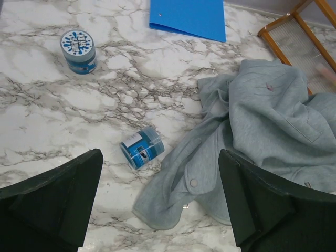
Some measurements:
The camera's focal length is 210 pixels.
Q1. does the snap button at pixel <194, 182> fall within 0.12 m of gripper tips
True or false?
A1. false

